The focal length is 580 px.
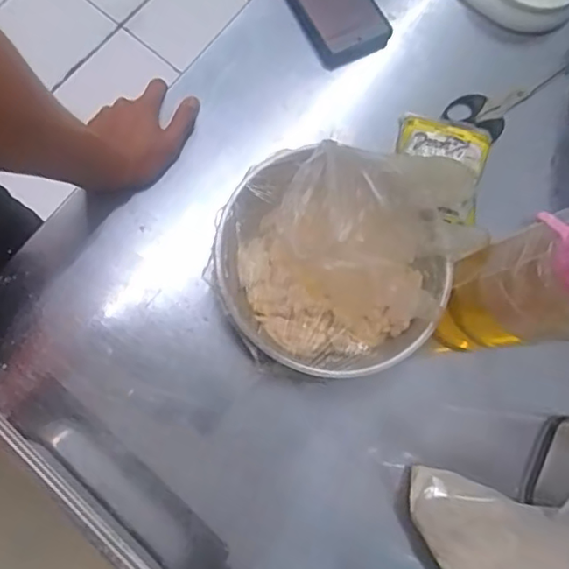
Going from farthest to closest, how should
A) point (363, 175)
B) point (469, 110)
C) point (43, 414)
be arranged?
point (469, 110) → point (43, 414) → point (363, 175)

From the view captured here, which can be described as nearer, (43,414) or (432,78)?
(43,414)

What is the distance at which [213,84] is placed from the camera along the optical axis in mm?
595

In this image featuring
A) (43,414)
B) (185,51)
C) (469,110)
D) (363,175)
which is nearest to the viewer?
(363,175)

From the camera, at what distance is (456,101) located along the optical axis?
612mm

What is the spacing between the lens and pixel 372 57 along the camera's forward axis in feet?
2.000

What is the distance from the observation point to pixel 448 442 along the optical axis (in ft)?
2.526

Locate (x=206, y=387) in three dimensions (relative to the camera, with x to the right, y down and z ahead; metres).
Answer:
(-0.074, 0.093, 0.543)

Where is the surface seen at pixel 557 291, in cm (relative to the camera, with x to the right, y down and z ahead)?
(16.5, 0.2, 38.3)

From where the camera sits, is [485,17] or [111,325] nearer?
[111,325]

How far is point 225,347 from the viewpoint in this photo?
1.799ft

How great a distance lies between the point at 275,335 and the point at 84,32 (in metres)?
1.362

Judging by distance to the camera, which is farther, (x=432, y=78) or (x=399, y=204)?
(x=432, y=78)

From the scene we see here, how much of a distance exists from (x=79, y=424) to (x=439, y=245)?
35.2cm

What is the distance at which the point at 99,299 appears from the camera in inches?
21.20

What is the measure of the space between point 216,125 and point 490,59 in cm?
30.2

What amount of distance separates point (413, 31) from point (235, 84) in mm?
205

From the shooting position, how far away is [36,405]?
0.516 metres

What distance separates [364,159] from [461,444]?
1.387 feet

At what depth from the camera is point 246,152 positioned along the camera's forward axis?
0.574m

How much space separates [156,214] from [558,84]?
1.418ft

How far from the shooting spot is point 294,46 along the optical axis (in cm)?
60.7

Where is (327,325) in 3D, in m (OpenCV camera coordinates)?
(0.035, 0.033, 0.513)
